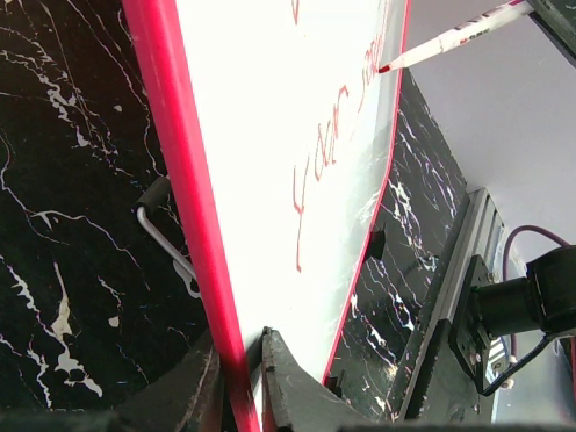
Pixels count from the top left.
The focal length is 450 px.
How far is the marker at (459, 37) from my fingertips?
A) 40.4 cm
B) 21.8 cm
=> B) 21.8 cm
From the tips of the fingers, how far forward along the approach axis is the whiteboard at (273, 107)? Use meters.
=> 0.028 m
